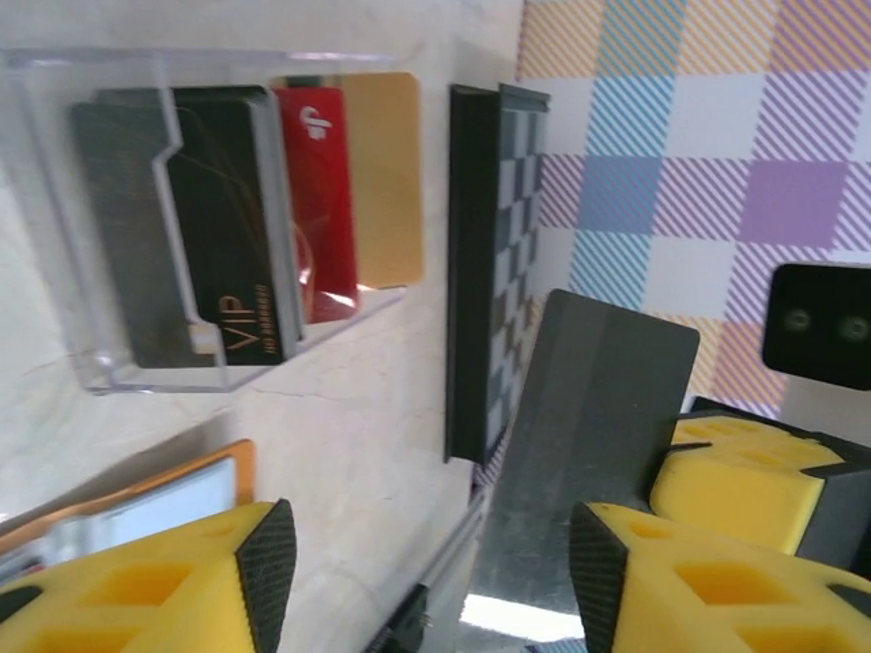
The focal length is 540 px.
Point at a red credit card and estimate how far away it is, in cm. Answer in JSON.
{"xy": [313, 112], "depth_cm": 18.4}
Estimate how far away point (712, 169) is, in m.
0.588
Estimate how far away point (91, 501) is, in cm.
18.1
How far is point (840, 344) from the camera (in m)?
0.179
